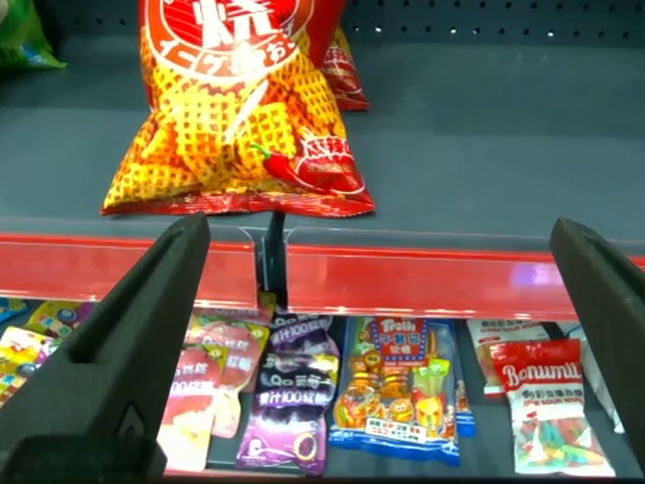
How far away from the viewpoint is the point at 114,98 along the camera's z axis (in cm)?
37.4

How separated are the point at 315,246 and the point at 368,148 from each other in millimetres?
113

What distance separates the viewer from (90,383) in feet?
0.24

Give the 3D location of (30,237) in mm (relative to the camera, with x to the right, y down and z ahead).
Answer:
(-168, -3, 263)

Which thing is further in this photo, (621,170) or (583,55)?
(583,55)

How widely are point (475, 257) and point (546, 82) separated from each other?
9.86 inches

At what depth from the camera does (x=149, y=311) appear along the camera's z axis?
0.09 meters

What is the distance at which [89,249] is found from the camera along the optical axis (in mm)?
259

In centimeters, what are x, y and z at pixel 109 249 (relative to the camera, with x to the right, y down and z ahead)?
(-12.1, 0.4, 25.8)

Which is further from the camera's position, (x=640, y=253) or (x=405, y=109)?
(x=405, y=109)

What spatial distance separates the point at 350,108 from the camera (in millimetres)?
353

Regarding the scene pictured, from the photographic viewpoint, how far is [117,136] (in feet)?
1.09

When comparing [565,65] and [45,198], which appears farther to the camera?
[565,65]

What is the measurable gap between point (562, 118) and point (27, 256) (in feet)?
1.27

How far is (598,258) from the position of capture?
102 millimetres

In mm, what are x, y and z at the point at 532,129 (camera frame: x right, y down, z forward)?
(163, -87, 333)

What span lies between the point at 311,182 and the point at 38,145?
218 millimetres

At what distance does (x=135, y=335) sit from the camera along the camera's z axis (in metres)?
0.08

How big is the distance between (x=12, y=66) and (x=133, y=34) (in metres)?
0.11

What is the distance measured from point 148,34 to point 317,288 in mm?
160

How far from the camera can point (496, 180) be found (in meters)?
0.29
